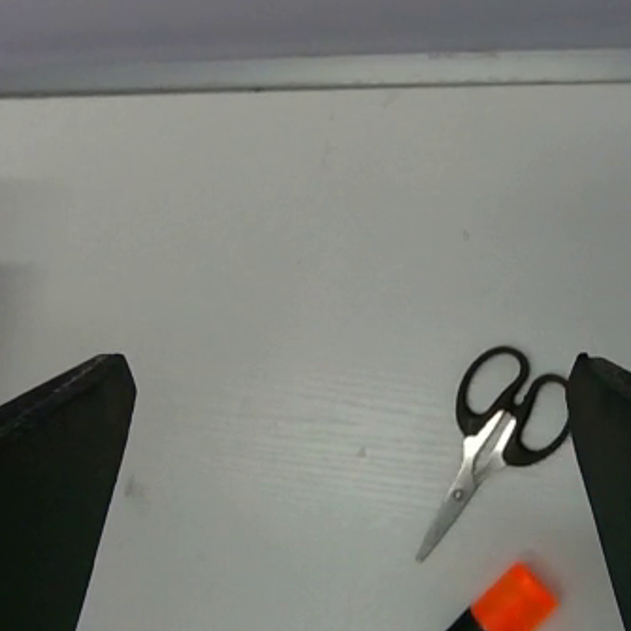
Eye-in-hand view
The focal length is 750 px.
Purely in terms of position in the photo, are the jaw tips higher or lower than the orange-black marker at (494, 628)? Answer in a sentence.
In the photo, the jaw tips appear higher than the orange-black marker at (494, 628).
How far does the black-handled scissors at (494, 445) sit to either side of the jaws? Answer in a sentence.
The sideways correction needed to align the end effector with the black-handled scissors at (494, 445) is 7.6 centimeters to the right.
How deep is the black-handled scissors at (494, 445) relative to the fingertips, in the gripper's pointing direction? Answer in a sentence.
Along the tool axis, the black-handled scissors at (494, 445) sit beyond the tool tip by 9.8 centimeters.
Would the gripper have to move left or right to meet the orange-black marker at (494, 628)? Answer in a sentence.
Relative to the end effector, the orange-black marker at (494, 628) falls on the right.
